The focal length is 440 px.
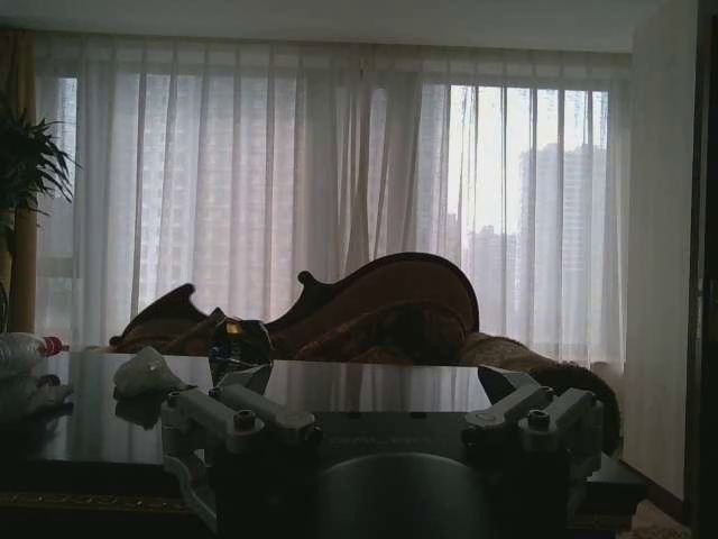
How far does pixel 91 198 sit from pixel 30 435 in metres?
2.65

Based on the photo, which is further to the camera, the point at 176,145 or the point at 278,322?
the point at 176,145

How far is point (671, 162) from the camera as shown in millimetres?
1868

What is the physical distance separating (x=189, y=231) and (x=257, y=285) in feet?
1.73

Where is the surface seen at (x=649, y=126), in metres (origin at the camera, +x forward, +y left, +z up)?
(2.029, -1.379, 0.674)

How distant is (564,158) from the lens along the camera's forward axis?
2671 mm

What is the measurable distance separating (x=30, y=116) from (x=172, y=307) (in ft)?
5.21

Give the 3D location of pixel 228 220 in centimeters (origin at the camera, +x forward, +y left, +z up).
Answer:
(264.4, 75.6, 30.2)

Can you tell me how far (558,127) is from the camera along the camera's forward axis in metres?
2.67

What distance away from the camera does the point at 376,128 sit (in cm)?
267.8

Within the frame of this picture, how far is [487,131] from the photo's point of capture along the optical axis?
267.7cm

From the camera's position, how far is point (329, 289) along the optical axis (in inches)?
80.50

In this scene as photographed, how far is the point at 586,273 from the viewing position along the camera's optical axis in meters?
2.66

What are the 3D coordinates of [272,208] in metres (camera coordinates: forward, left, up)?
(2.644, 0.492, 0.376)

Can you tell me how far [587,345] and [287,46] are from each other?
8.458 feet

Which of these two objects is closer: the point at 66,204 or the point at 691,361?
the point at 691,361

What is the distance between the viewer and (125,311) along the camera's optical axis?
263.3 centimetres

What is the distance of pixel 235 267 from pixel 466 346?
150.6 centimetres

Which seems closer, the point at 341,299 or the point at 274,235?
the point at 341,299

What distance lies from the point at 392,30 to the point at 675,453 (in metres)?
2.41

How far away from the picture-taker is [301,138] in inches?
104.30
